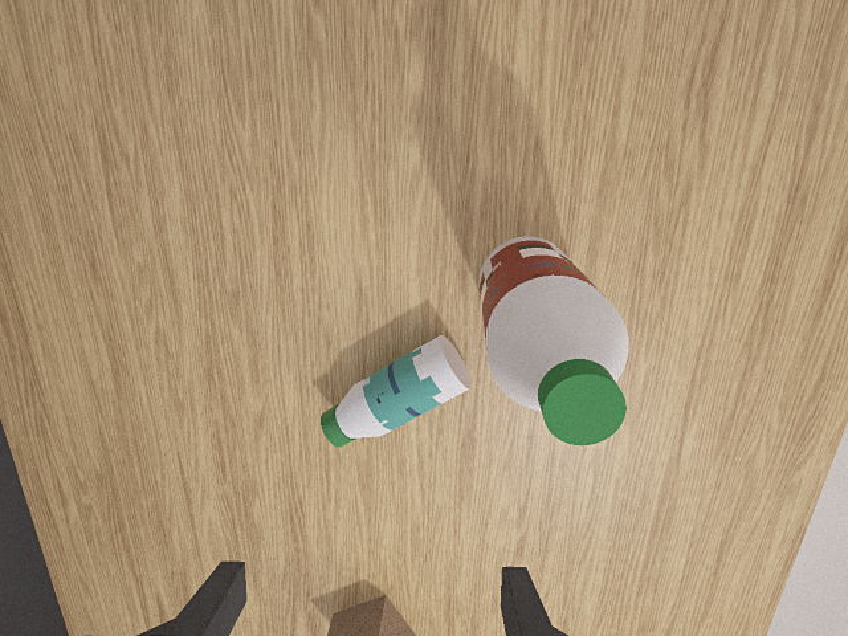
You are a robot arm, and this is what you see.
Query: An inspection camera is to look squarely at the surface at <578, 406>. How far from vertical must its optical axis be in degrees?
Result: 0
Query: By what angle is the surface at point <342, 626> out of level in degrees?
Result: 90
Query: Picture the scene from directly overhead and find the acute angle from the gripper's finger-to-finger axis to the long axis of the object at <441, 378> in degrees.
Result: 34
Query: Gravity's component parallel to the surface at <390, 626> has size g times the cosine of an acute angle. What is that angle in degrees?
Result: 0
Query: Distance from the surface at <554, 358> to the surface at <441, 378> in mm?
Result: 140
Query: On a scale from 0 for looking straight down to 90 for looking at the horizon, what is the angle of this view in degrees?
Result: 20
